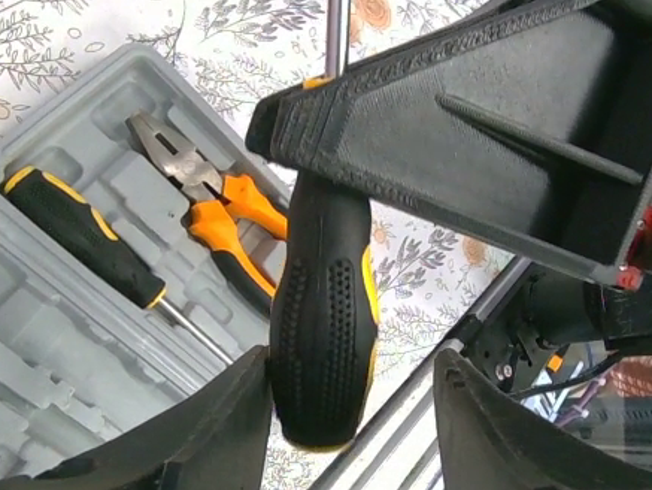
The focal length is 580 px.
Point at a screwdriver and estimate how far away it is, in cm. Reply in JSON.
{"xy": [39, 194], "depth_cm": 25.5}
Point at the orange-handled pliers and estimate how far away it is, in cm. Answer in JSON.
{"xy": [221, 199], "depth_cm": 32.2}
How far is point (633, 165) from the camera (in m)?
0.128
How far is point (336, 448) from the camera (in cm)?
13.0
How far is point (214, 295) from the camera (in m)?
0.322
